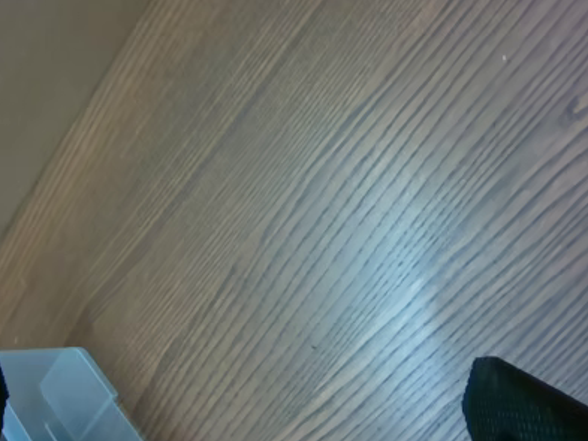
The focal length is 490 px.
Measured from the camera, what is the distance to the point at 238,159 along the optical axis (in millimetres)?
429

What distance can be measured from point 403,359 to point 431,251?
8.1cm

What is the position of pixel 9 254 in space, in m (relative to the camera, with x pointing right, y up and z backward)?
(-0.331, -0.041, -0.526)

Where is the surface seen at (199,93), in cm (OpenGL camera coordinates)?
(-8.9, 12.0, -44.8)

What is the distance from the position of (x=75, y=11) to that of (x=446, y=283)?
0.400 metres

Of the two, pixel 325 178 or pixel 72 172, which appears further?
pixel 72 172

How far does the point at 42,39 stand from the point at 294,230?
0.293m

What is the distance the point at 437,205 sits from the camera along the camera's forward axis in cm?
36.9

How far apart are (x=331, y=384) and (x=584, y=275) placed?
0.188 metres

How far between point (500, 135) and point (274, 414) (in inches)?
10.78

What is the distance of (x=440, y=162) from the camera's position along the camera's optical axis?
0.370m

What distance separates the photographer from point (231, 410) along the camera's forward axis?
415 millimetres

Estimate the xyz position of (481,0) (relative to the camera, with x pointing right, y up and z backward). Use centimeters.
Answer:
(13.4, 16.0, -36.7)

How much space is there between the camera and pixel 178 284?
0.443m

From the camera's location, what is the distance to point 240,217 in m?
0.425

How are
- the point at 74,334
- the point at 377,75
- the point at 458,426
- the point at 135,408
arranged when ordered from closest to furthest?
the point at 458,426
the point at 377,75
the point at 135,408
the point at 74,334

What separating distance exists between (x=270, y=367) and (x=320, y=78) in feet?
0.798

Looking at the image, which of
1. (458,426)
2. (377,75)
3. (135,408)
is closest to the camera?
(458,426)

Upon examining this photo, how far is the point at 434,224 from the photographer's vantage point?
0.369 metres

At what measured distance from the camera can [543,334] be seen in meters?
0.341

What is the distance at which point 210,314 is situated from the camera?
429 millimetres

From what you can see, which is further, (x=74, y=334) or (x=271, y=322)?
(x=74, y=334)

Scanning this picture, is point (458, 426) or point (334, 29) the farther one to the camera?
point (334, 29)
